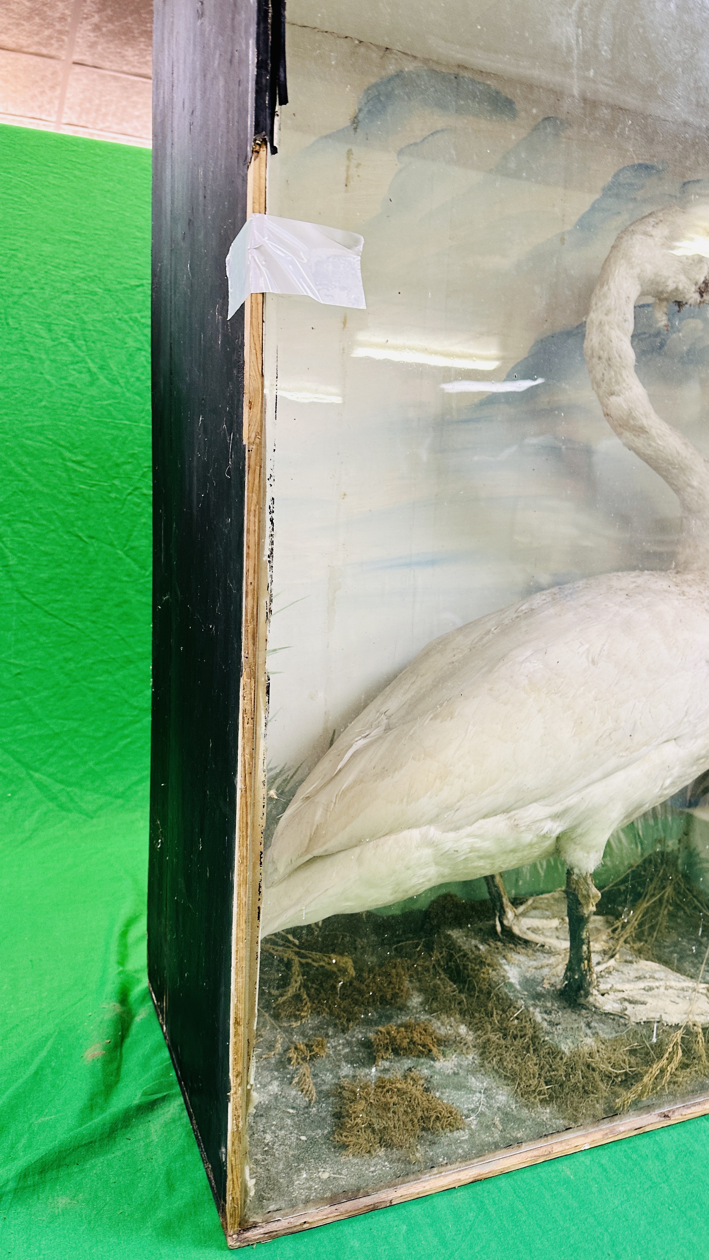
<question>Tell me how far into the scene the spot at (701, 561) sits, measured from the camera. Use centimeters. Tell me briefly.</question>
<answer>Roughly 99.5 centimetres from the viewpoint.</answer>
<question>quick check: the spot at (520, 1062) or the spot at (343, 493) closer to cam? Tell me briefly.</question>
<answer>The spot at (343, 493), I think.</answer>
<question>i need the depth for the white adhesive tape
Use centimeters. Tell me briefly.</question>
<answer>Around 79.9 centimetres.</answer>
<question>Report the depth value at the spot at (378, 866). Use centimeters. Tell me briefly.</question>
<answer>92.8 centimetres, roughly.</answer>
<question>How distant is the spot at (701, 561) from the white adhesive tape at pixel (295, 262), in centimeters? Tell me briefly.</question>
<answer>Approximately 44.3 centimetres.</answer>
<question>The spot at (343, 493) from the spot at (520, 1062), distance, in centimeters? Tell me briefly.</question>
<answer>The distance is about 53.4 centimetres.</answer>
